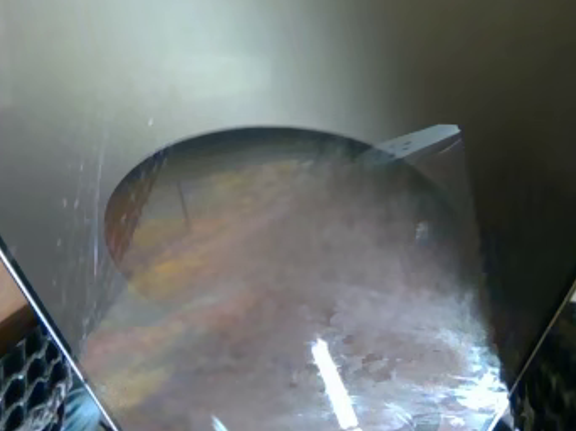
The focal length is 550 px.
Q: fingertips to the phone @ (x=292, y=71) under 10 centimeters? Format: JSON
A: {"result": true}
